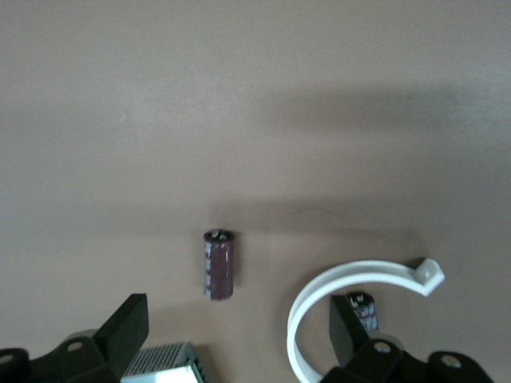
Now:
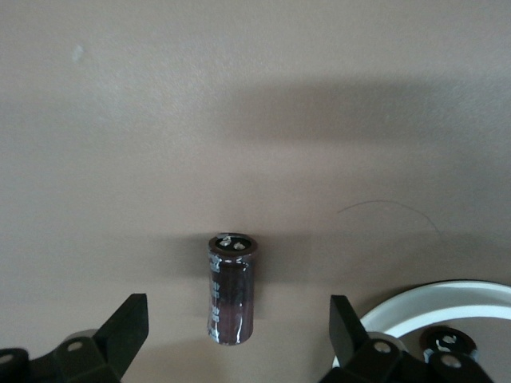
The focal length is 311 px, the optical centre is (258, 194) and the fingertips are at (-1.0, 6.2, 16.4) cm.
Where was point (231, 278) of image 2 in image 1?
[218, 257]
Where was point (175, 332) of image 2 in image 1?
[181, 295]
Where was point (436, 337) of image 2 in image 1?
[351, 296]
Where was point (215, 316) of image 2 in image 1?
[208, 281]
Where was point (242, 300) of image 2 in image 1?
[225, 271]
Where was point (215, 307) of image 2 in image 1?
[208, 275]
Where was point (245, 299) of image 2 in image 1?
[227, 271]
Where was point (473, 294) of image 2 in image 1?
[373, 267]
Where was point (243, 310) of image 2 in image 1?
[226, 278]
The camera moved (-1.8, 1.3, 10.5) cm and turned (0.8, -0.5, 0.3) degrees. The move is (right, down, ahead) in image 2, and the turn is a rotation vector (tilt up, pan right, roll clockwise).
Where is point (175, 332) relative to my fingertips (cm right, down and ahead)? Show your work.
Match in image 1: (181, 295)
Lens distortion: small
Corrected for the turn = (181, 295) rotated by (-0.8, 0.5, -0.3) degrees = (184, 300)
Parallax in y = 300 - 332 = -32 px
Pixels from centre = 300 - 194 = 106 px
Depth = (focal length * move down - pixels from centre * move ahead) / parallax = (311 * 1.3 - 106 * 10.5) / (-32) = (404.3 - 1113) / (-32) = -708.7 / (-32) = 22.1 cm
Right of the camera = (x - centre x) * depth / focal length = (175 - 258) * 22.1 / 311 = -5.9 cm
Down from the camera = (y - centre y) * depth / focal length = (332 - 194) * 22.1 / 311 = 9.8 cm
From the fingertips = (right, down, depth) - fingertips = (-5.9, 9.8, 22.1) - (-1.0, 6.2, 16.4) = (-4.9, 3.6, 5.7) cm
Would the fingertips close on that exact spot? no
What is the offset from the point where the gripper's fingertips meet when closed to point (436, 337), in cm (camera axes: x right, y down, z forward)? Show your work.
Match in image 1: (351, 296)
Lens distortion: small
Corrected for the turn = (351, 296) rotated by (-0.8, 0.5, -0.3) degrees = (355, 301)
Parallax in x = 355 - 436 = -81 px
Pixels from centre = 355 - 258 = 97 px
Depth = (focal length * move right - pixels from centre * move ahead) / parallax = (311 * (-1.8) - 97 * 10.5) / (-81) = (-559.8 - 1018.5) / (-81) = -1578.3 / (-81) = 19.5 cm
Right of the camera ~ 11.3 cm
Down from the camera ~ 9.1 cm
From the fingertips = (right, down, depth) - fingertips = (11.3, 9.1, 19.5) - (-1.0, 6.2, 16.4) = (12.3, 2.9, 3.1) cm
Would the fingertips close on that exact spot? no
